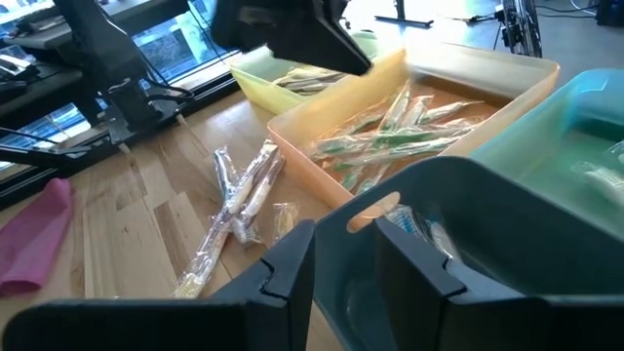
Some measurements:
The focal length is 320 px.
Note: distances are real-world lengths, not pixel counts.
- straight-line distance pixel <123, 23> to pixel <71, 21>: 56.3 cm
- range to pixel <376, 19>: 332.6 cm
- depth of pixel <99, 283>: 32.8 cm
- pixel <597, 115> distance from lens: 29.4 cm
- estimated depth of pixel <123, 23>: 90.7 cm
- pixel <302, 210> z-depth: 33.5 cm
